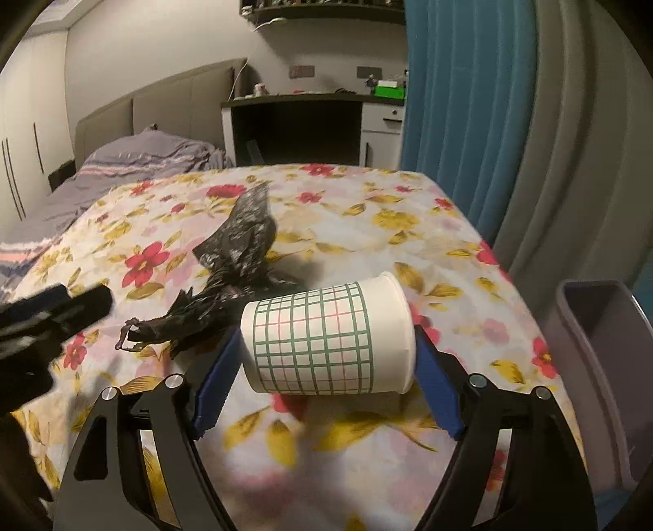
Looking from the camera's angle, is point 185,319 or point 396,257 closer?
point 185,319

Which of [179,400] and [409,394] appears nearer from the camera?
[179,400]

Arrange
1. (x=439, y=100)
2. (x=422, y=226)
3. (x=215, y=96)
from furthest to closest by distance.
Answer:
(x=215, y=96)
(x=439, y=100)
(x=422, y=226)

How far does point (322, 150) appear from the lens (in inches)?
52.93

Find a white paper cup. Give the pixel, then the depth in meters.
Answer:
(327, 339), 0.104 meters

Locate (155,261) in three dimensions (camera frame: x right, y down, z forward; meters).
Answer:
(-0.198, -0.008, 0.248)

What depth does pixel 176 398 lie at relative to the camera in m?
0.060

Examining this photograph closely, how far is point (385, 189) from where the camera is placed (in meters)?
0.401

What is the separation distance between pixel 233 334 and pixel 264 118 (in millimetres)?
1572

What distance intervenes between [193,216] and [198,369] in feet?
1.024

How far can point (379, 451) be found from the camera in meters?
0.114

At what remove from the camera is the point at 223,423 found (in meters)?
0.124

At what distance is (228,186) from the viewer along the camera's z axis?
1.374 feet

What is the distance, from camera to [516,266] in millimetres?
367

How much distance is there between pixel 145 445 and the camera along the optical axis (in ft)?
0.330

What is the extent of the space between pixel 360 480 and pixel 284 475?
0.042m

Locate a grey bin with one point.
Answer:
[600,360]

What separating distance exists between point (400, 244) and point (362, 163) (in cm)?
108.5

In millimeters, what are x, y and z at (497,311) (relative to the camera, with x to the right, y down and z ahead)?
(162, 41, 194)
